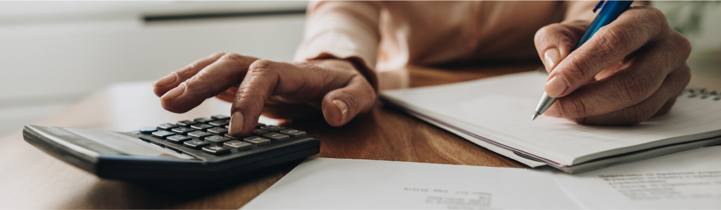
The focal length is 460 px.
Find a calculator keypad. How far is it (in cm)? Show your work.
Location: (216, 136)
Opposite edges: (140, 138), (304, 136)
Apparent span = √((304 - 140)² + (138 - 136)²) = 164 px
Actual span ≈ 11.0 cm
Depth = focal length · actual span / apparent span = 460 · 11.0 / 164 = 30.9 cm
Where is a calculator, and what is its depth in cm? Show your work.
Location: (174, 149)
Opposite edges: (27, 141), (319, 149)
Apparent span = √((319 - 27)² + (149 - 141)²) = 292 px
Actual span ≈ 16.7 cm
Depth = focal length · actual span / apparent span = 460 · 16.7 / 292 = 26.3 cm
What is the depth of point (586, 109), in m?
0.34
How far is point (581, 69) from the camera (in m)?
0.32
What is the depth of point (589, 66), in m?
0.32
